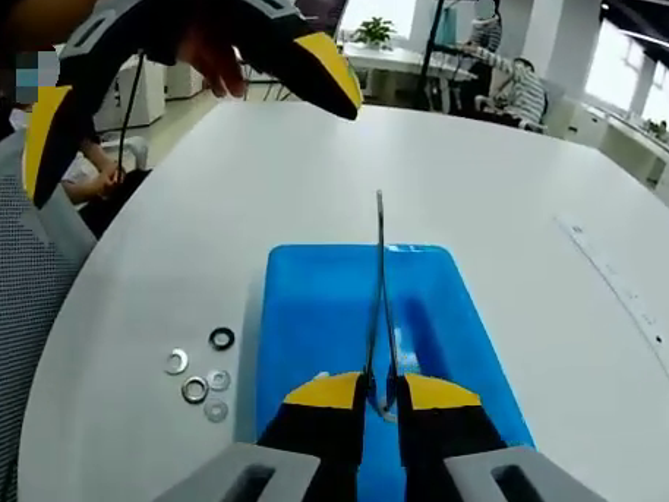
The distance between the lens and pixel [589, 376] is 0.17 meters.
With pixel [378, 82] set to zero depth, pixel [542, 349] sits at -2.59 meters.
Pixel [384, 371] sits 0.19 meters from the camera.
